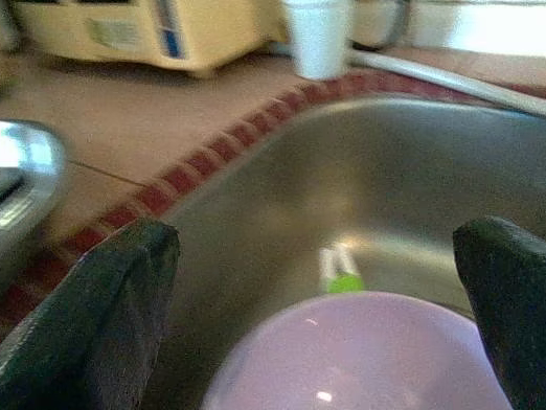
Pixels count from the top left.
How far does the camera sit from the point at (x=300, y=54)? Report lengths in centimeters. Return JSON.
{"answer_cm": 31.5}
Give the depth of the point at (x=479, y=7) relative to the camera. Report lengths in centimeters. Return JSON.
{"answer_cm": 32.1}
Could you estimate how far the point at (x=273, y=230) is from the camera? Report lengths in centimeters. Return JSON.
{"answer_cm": 29.4}
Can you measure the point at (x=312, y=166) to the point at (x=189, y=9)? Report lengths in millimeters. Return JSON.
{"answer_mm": 137}
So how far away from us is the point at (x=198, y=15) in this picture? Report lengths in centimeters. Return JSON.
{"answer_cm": 28.9}
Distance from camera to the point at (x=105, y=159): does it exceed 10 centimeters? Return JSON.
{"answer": true}
